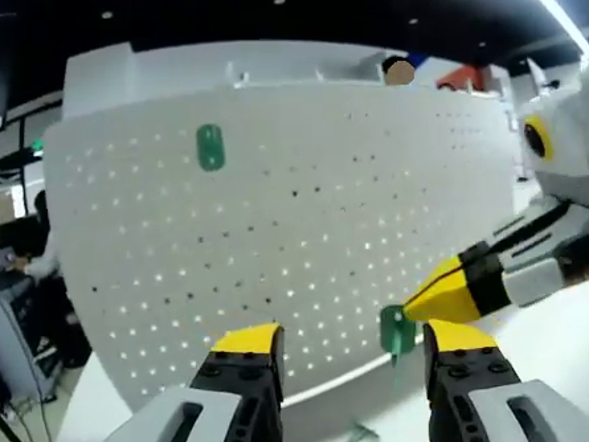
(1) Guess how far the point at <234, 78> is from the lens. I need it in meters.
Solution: The camera is 2.054 m from the point at <234, 78>.
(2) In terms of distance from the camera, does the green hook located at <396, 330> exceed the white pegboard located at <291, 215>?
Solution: no
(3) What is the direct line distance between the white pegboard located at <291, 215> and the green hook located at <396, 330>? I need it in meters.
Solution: About 0.163 m apart.
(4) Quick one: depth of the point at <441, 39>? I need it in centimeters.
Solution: Estimated at 271.5 cm.
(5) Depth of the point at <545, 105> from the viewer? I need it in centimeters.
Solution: Close to 8.9 cm.
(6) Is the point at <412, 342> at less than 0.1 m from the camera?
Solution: no
